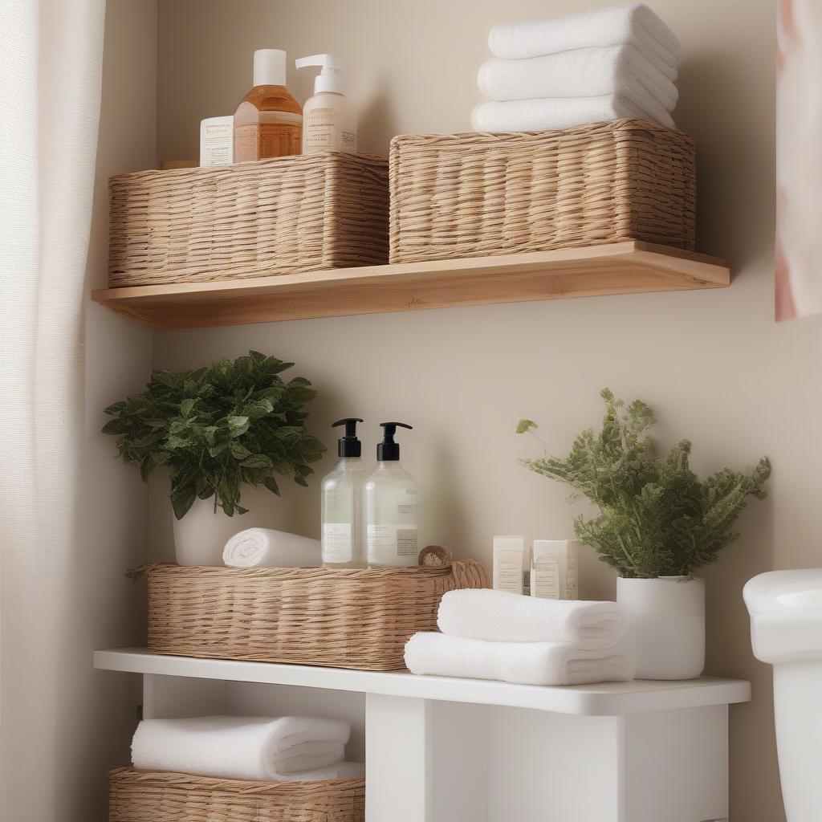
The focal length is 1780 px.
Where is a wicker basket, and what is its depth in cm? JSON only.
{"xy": [299, 612], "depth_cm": 219.6}
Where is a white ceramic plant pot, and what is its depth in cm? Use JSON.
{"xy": [665, 624], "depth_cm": 204.0}
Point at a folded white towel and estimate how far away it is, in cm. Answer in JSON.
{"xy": [517, 661], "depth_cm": 197.1}
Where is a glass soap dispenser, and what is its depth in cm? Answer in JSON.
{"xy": [343, 504], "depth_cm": 221.9}
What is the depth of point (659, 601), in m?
2.04
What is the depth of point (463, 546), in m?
2.29
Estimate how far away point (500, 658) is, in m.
1.99
